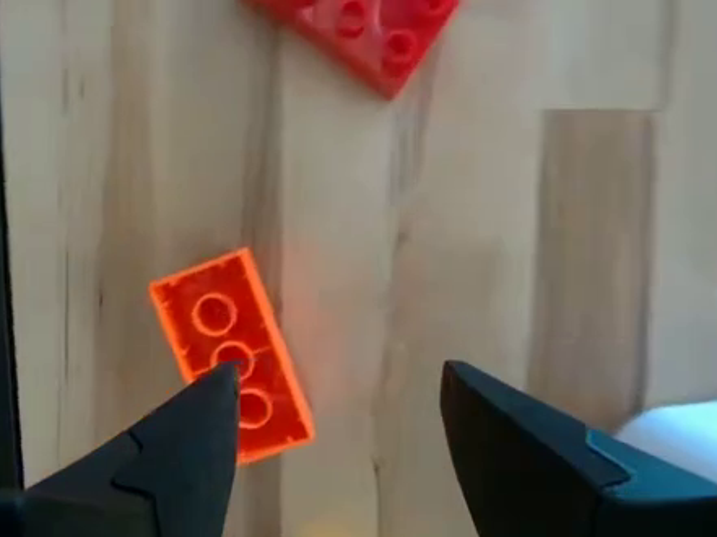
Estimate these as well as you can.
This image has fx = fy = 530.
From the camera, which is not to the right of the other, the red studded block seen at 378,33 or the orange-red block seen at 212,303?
the orange-red block

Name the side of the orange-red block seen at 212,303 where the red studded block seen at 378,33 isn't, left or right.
left

